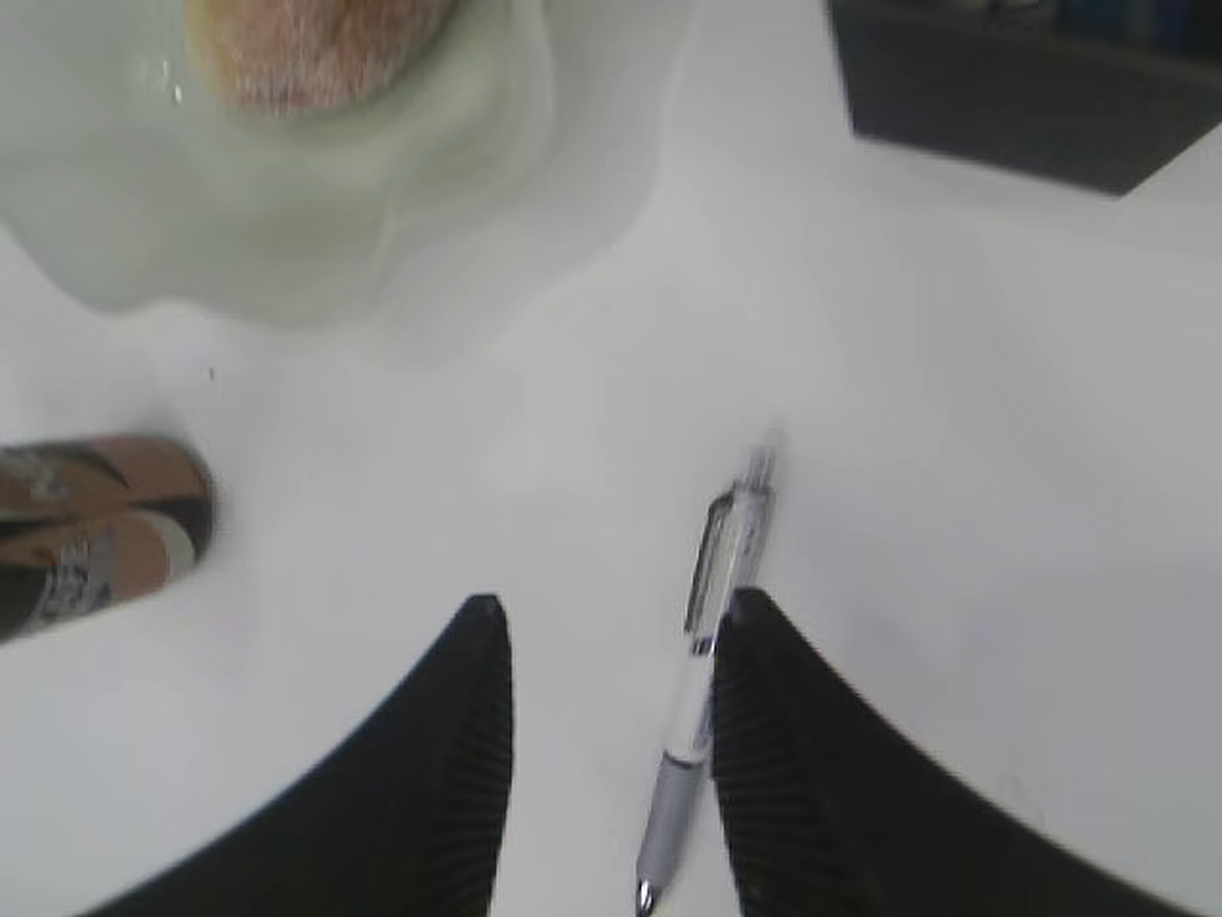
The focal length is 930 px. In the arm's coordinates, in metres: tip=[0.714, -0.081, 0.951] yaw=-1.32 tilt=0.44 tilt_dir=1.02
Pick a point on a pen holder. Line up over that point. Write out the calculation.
Pen holder: pixel (1041, 100)
Going straight down, the gripper lands at: (762, 452)
Gap right in the image ≈ 0.059 m
Gap up in the image ≈ 0.078 m
Image right, in the arm's axes = (cos(yaw), sin(yaw)) = (cos(-1.32), sin(-1.32)) = (0.248, -0.969)
Image up, in the arm's axes = (-sin(yaw), cos(yaw)) = (0.969, 0.248)
Move = gap right × image right + gap up × image up = 0.059 × (0.248, -0.969) + 0.078 × (0.969, 0.248) = (0.090, -0.038) m
Target = tip + move = (0.714, -0.081) + (0.090, -0.038) = (0.804, -0.119) m
Length of the move = √(0.090² + (-0.038)²) = 0.098 m
Already lined up (within 0.02 m)? 0.098 ≥ 0.02, so no
